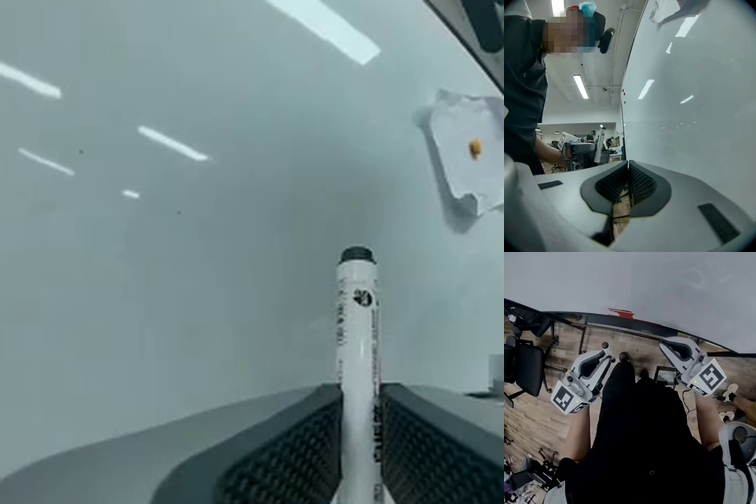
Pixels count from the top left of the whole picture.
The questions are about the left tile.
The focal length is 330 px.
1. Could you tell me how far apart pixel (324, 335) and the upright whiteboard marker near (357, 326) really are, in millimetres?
206 mm
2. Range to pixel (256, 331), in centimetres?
28.3 cm
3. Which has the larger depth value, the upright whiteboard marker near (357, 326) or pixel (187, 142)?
pixel (187, 142)
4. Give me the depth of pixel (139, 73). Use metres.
0.251 m
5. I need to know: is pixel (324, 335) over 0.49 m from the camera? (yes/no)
no
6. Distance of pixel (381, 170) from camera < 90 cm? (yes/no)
yes
